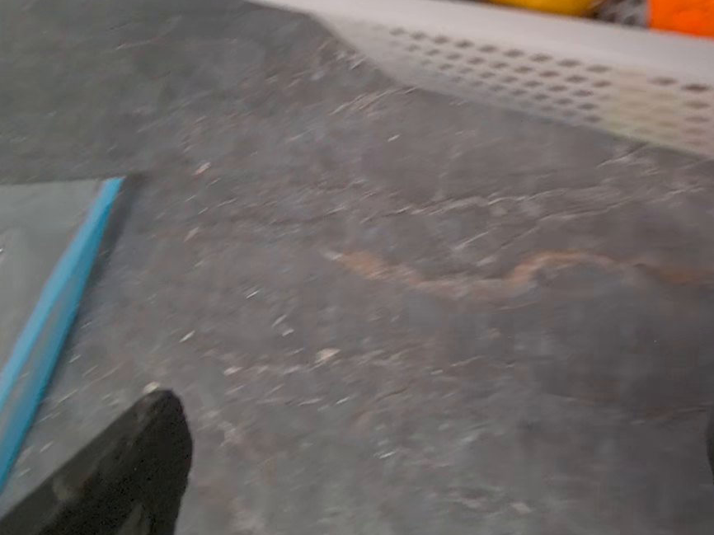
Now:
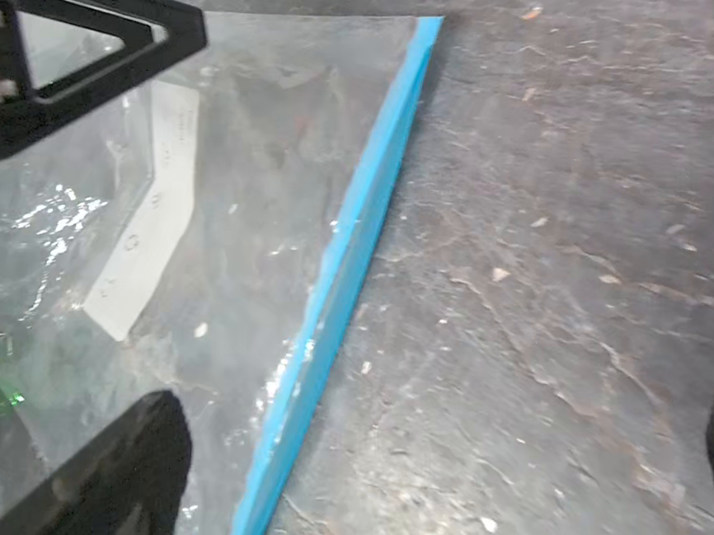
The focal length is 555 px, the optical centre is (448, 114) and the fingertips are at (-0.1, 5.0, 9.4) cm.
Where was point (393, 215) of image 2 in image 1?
[65, 358]
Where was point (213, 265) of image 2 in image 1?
out of view
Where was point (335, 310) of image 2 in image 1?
out of view
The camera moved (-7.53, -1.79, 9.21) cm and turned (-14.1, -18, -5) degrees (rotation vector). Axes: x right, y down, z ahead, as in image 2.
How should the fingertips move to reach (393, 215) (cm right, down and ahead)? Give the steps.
In image 1: (65, 358)
Lens distortion: small
With the camera's turn undone = (65, 358) rotated by (14.1, 18, 5) degrees = (287, 165)
Shift in x = 287 − 393 = -106 px
Pixels from centre = 287 − 448 = -161 px
Depth = (focal length × move right − pixels from centre × move ahead) / shift = (555 × (-7.53) − (-161) × 9.21) / (-106) = (-4179.15 − (-1482.81)) / (-106) = -2696.34 / (-106) = 25.4 cm
Right of the camera ≈ -2.5 cm
Down from the camera ≈ 4.3 cm
From the fingertips = (right, down, depth) − fingertips = (-2.5, 4.3, 25.4) − (-0.1, 5.0, 9.4) = (-2.4, -0.7, 16.0) cm
Is that point where the fingertips would close? no
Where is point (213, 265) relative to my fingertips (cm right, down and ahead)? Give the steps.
In image 1: out of view, so can't triangulate
Estimated depth ≈ 29.7 cm
Right of the camera ≈ -12.6 cm
Down from the camera ≈ 7.6 cm
From the fingertips = (right, down, depth) − fingertips = (-12.6, 7.6, 29.7) − (-0.1, 5.0, 9.4) = (-12.5, 2.6, 20.3) cm
Is that point where the fingertips would close? no
